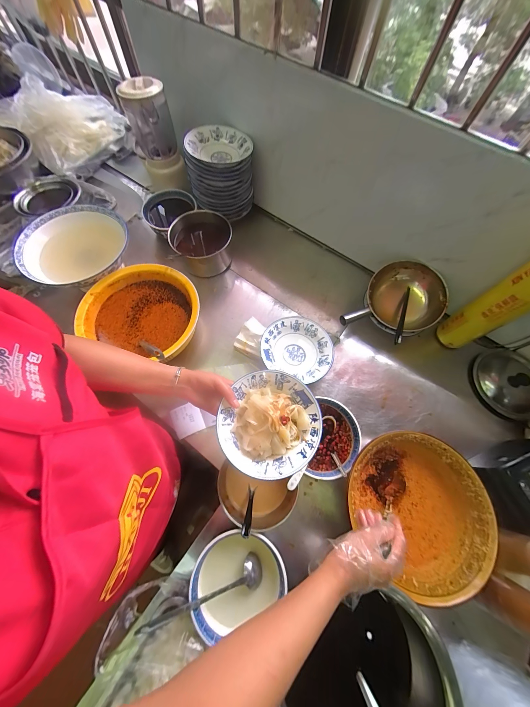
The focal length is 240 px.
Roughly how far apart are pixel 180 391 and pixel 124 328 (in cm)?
31.0

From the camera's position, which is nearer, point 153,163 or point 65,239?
point 65,239

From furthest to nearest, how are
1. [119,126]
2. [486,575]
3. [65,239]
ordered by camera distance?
1. [119,126]
2. [65,239]
3. [486,575]

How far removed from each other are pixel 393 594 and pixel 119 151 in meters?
1.556

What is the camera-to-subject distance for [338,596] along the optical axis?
34.1cm

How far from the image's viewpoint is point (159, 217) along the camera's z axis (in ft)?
3.035

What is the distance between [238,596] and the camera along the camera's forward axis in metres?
0.481

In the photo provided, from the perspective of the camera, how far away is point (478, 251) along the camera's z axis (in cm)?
60.0

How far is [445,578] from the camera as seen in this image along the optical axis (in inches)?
19.01

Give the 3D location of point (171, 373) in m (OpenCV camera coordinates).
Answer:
(-0.187, 0.038, 0.487)

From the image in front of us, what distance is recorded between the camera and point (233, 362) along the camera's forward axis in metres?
0.723

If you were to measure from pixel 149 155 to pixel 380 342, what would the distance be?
937 mm

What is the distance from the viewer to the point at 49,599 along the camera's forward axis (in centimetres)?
17.3

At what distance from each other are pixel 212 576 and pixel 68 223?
0.986 meters

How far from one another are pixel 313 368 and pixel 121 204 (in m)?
0.904

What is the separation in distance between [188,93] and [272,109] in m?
0.380

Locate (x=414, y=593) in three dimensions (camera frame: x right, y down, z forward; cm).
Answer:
(27.4, 44.0, 46.1)

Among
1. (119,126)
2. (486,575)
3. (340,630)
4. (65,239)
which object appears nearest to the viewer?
(486,575)

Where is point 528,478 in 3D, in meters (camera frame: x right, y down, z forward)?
(0.552, 0.261, 0.521)

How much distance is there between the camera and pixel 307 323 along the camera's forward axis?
70.7cm

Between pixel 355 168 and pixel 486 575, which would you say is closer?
pixel 486 575

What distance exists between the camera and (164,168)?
801 mm
